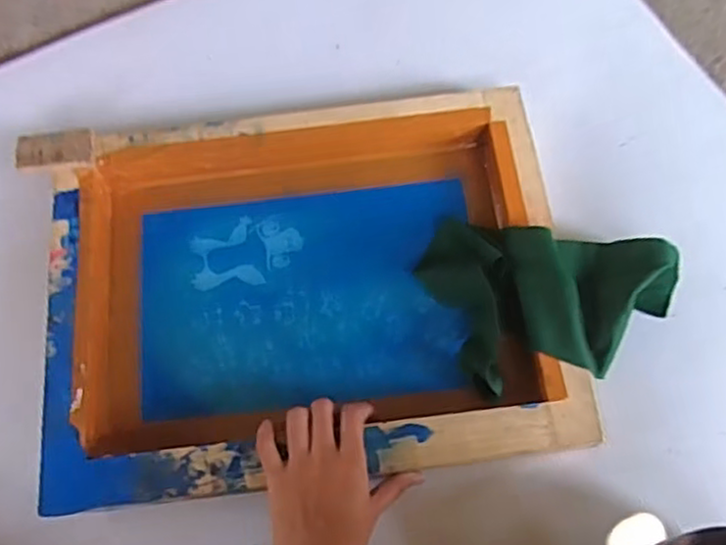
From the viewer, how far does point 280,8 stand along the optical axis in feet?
2.329

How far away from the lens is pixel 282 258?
616 millimetres

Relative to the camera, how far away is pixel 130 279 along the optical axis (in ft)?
1.976

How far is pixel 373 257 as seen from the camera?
617 mm

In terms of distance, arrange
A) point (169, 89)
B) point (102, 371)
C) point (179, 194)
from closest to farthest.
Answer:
point (102, 371)
point (179, 194)
point (169, 89)

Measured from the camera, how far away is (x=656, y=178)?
2.063ft

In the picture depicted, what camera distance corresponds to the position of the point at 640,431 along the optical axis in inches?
22.08

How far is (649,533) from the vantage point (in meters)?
0.525

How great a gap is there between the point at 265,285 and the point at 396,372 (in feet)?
0.449

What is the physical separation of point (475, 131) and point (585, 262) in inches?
6.04

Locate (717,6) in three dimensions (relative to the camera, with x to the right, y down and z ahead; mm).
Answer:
(373, -280, 744)

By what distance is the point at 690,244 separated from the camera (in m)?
0.602

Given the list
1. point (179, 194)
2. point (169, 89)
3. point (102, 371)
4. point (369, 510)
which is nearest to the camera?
point (369, 510)

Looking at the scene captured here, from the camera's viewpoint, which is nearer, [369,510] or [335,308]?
[369,510]

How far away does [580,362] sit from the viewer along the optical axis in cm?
55.0

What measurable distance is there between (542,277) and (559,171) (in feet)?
0.467

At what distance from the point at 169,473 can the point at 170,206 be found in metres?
0.234

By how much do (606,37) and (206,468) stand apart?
0.522 meters

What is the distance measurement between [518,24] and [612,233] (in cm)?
22.6

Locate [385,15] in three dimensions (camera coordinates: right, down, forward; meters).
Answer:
(0.023, -0.257, 0.708)

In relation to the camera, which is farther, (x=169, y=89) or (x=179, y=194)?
(x=169, y=89)

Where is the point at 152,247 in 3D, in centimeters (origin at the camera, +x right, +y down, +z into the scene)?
(-18.3, -2.2, 61.6)

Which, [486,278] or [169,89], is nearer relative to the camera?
[486,278]
